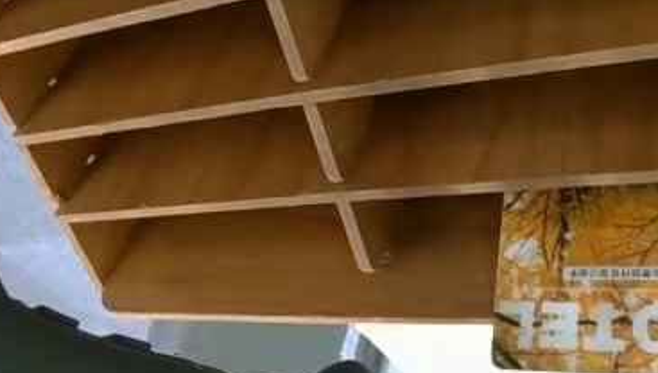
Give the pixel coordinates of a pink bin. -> no pink bin in this image
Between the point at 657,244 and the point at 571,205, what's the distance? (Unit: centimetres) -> 2.1 cm
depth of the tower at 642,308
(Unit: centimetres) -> no tower in view
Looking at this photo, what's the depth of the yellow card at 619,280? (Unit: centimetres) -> 16.0 cm
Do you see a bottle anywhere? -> no
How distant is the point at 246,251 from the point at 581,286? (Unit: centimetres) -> 10.1 cm
